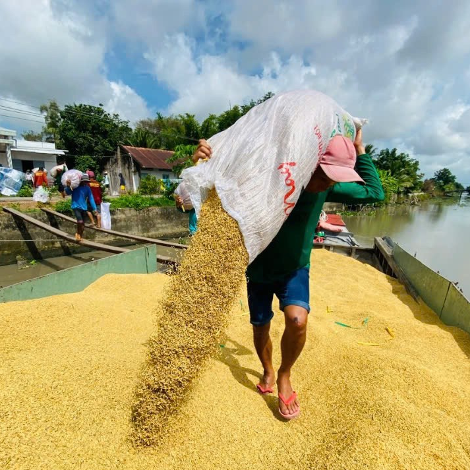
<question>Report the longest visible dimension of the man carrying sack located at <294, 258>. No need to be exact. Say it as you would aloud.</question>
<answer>one hundred sixty-two centimetres</answer>
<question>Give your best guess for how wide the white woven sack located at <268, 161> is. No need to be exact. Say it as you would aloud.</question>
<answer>fifty-one centimetres</answer>
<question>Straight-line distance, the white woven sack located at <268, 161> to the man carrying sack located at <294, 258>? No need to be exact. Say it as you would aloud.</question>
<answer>fifty-nine centimetres</answer>
